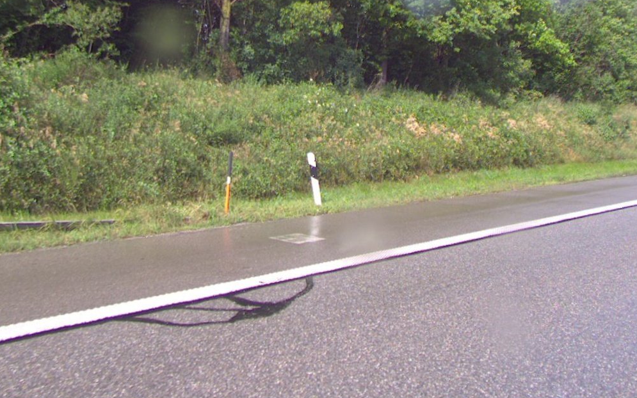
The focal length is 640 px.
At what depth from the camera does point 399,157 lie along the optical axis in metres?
18.3

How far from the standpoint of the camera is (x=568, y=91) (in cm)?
3885

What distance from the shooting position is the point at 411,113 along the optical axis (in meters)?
21.0

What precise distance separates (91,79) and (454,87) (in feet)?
69.7

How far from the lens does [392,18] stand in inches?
1216

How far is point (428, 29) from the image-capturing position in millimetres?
25341

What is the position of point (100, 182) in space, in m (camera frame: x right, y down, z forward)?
(-4.08, -0.27, 11.54)

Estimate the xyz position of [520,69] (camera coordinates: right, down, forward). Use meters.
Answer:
(9.52, -5.96, 31.17)

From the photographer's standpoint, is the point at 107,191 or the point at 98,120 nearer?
the point at 107,191

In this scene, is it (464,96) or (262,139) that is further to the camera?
(464,96)

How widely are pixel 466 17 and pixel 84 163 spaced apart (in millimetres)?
18187

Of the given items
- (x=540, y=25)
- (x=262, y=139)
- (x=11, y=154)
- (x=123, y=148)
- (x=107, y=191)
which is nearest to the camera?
(x=11, y=154)

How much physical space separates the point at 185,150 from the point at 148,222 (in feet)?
15.6

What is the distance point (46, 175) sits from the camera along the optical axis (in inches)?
425

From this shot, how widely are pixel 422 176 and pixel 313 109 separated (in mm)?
3627

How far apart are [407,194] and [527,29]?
970 inches

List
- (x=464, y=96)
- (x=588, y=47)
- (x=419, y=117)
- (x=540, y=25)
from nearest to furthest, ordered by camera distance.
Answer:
1. (x=419, y=117)
2. (x=464, y=96)
3. (x=540, y=25)
4. (x=588, y=47)

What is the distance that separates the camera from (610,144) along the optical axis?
30239mm

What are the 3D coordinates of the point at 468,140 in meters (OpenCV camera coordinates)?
(4.80, -1.85, 21.29)

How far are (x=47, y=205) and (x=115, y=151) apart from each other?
2.08 m

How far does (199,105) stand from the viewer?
15.4 meters

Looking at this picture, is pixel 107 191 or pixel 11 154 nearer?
pixel 11 154

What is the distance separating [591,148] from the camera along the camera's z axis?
28.7 metres
